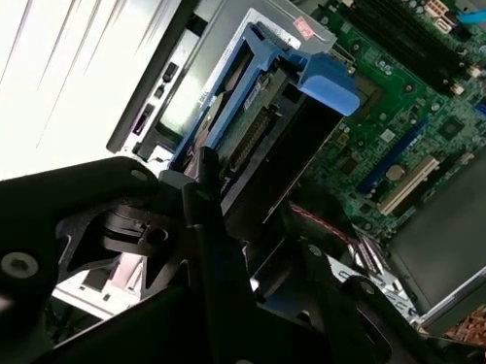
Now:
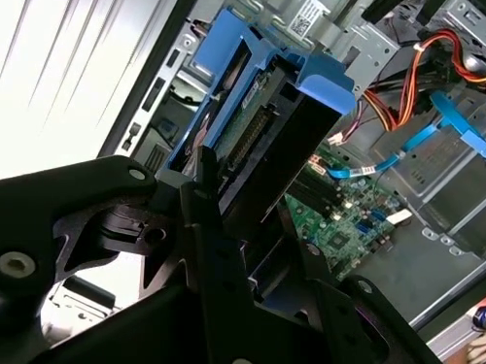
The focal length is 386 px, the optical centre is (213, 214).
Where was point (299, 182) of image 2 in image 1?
[416, 47]
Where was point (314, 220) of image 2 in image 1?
[426, 101]
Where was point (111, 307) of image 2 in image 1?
hidden
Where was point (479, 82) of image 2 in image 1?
out of view
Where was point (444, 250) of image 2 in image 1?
out of view
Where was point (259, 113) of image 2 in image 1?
moved
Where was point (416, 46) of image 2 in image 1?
out of view
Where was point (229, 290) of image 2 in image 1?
on the gripper
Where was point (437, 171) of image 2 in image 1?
out of view
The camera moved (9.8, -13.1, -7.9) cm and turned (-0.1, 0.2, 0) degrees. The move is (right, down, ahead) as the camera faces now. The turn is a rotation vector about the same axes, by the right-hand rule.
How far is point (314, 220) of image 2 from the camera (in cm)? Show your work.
Match in image 1: (426, 101)
Lens distortion: small
Without the rotation = (426, 101) rotated by (0.1, -0.2, 0) degrees = (424, 100)
Disparity in y = 100 - 220 = -120 px
Pixels from centre = 100 - 214 = -114 px
Depth = (focal length · move down - pixels from centre · move ahead) / disparity = (386 · (-13.1) - (-114) · (-7.9)) / (-120) = (-5056.6 - 900.6) / (-120) = -5957.2 / (-120) = 49.6 cm
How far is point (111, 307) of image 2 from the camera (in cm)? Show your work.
Match in image 1: hidden, so can't triangulate
Estimated depth ≈ 38.2 cm
